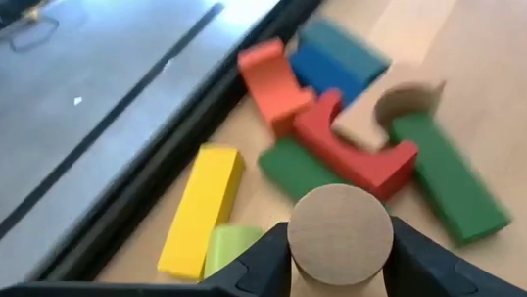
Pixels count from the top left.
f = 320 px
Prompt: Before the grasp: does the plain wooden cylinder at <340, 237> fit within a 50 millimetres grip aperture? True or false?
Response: true

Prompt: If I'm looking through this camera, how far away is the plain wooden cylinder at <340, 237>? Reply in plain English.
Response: 85 millimetres from the camera.

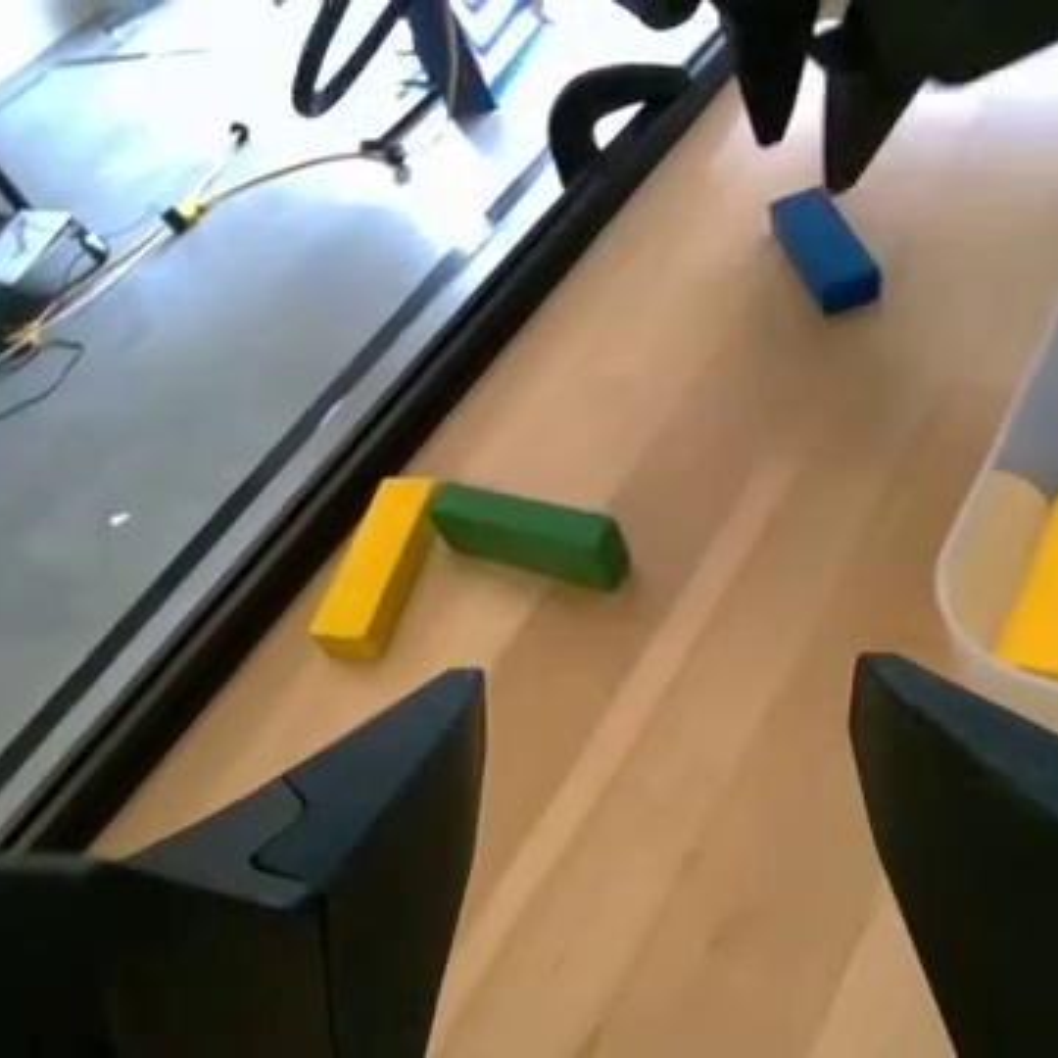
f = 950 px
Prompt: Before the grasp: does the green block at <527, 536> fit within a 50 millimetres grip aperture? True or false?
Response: true

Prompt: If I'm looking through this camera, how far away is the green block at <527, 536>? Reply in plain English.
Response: 333 millimetres from the camera.

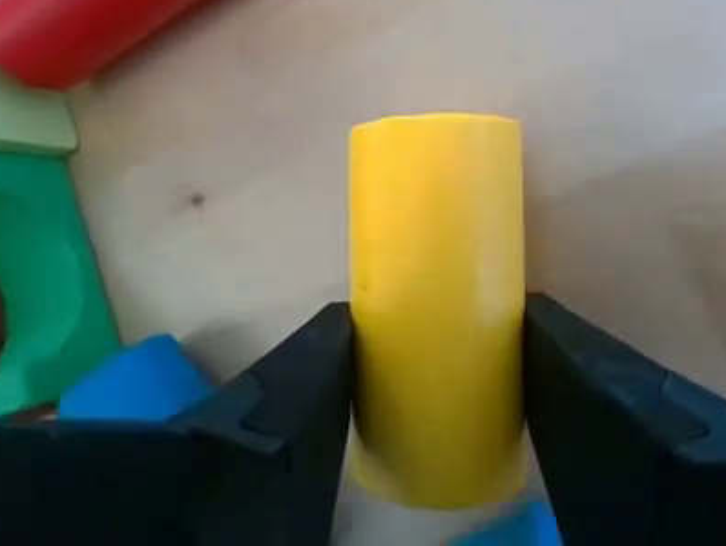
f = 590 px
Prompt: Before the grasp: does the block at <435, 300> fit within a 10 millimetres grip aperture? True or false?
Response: false

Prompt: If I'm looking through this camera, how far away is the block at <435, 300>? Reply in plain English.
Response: 92 millimetres from the camera.

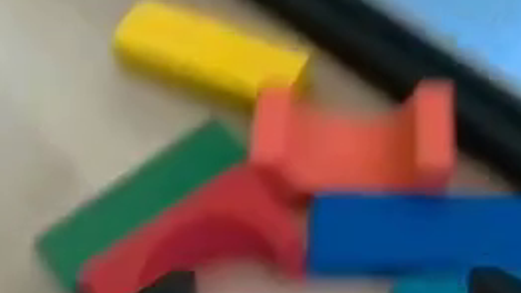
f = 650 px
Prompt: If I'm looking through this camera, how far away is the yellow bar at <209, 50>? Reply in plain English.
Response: 240 millimetres from the camera.

